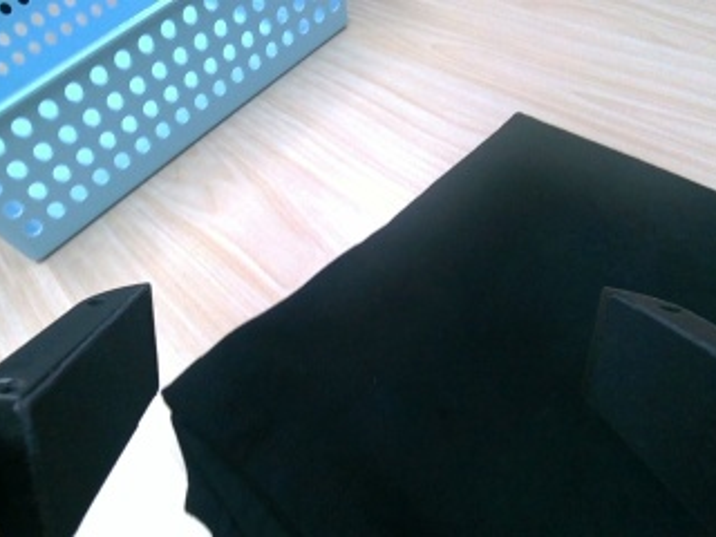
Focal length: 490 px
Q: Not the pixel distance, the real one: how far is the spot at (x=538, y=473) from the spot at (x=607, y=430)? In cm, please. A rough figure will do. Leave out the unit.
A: 3
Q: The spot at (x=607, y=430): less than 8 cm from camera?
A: no
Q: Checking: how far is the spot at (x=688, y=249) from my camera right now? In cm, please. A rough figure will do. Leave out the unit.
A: 21
